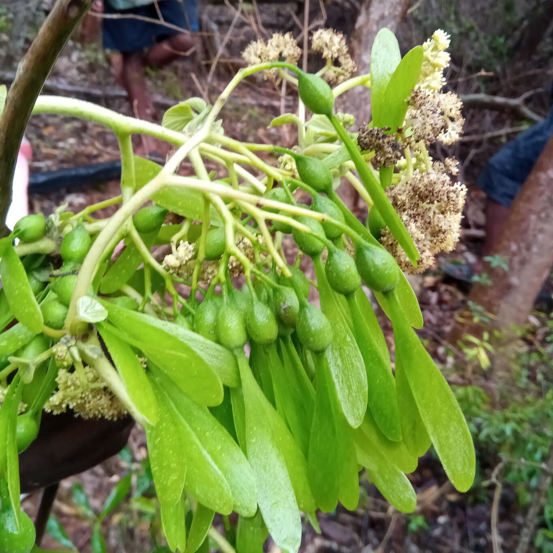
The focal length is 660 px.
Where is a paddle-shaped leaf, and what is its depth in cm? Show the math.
Pixel: (382, 69)
Opposite edges: (374, 126), (388, 29)
Size in the image = sqrt((388 - 374)**2 + (126 - 29)**2) = 98 px
True size ~ 3.4 cm
Distance = focal length * true size / size in the image = 660 * 3.4 / 98 = 22.9 cm
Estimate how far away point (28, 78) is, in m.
0.181
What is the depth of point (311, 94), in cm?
21.3
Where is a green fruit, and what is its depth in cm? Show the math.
Pixel: (376, 267)
Opposite edges: (358, 242), (393, 288)
Size in the image = sqrt((393 - 358)**2 + (288 - 242)**2) = 58 px
True size ~ 1.8 cm
Distance = focal length * true size / size in the image = 660 * 1.8 / 58 = 20.5 cm
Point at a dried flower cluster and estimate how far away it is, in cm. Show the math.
Pixel: (427, 215)
Opposite edges: (412, 273), (440, 162)
Size in the image = sqrt((440 - 412)**2 + (273 - 162)**2) = 114 px
True size ~ 4.1 cm
Distance = focal length * true size / size in the image = 660 * 4.1 / 114 = 23.7 cm
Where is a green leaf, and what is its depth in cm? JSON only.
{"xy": [269, 468], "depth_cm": 20.4}
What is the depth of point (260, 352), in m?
0.216
